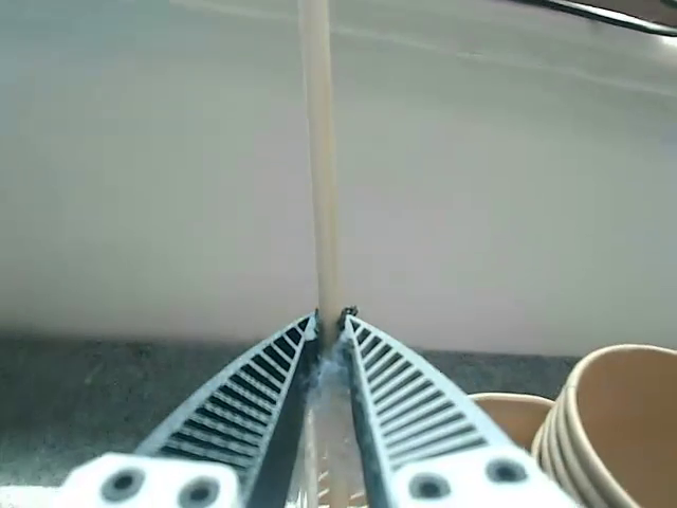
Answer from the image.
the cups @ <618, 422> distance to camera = 0.172 m.
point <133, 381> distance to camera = 0.329 m.
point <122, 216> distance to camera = 0.295 m.
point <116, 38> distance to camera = 0.228 m.
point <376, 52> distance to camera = 0.242 m.
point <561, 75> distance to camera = 0.264 m.
